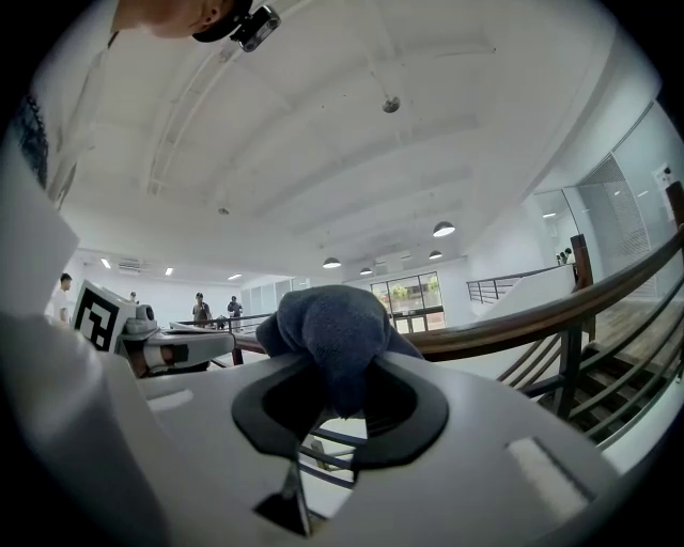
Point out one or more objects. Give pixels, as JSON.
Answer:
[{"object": "cloth", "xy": [325, 330]}, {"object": "handrail", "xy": [533, 319]}]

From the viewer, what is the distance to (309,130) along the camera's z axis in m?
2.199

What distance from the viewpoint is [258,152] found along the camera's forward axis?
7.554 ft

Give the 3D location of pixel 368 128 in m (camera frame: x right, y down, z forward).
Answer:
(0.446, -2.502, 2.343)

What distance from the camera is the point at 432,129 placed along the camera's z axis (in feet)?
7.760

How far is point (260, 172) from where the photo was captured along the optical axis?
2.785 m

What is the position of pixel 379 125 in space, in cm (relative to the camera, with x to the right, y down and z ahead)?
(65.6, -255.4, 229.1)

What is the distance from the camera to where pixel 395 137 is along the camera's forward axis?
257.2 cm

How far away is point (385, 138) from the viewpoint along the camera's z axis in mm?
2581

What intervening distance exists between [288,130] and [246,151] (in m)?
0.815

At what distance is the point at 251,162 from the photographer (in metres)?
2.485

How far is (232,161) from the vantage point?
2281mm
